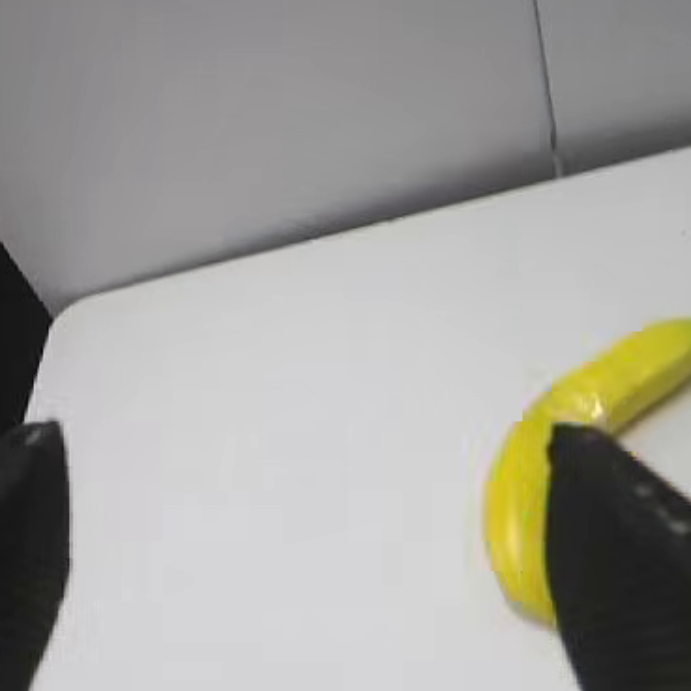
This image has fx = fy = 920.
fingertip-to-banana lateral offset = right 6.6 in
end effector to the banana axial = 11.4 in
